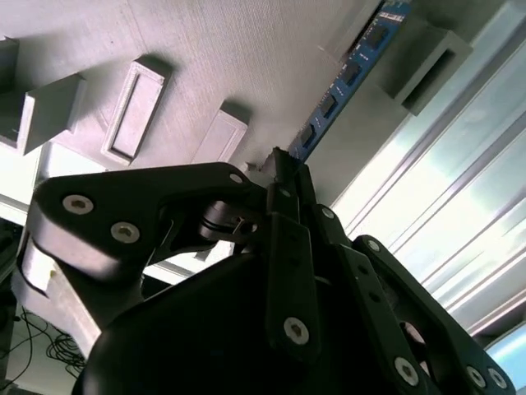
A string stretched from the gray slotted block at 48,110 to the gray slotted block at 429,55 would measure 176mm.
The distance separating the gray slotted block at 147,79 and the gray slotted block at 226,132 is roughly 46mm.
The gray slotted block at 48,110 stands 38mm high.
